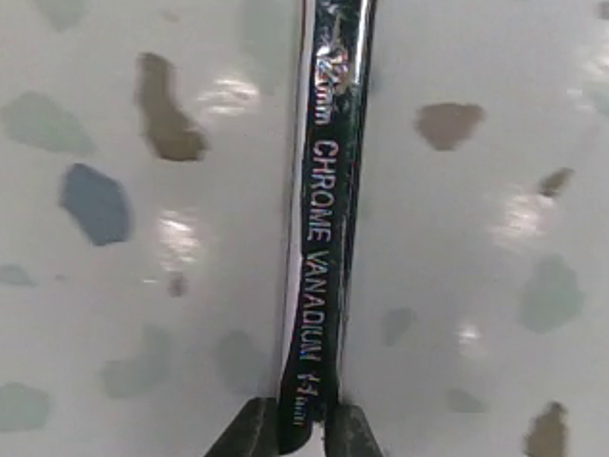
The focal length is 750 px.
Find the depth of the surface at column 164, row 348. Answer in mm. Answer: 148mm.
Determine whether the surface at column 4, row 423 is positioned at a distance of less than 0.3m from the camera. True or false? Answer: True.
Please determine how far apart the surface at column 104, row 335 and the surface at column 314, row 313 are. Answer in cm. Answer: 4.2cm.
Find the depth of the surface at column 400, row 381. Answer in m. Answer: 0.145m.
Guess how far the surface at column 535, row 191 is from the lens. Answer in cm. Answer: 13.2cm.
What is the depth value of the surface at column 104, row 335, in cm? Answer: 14.8cm.
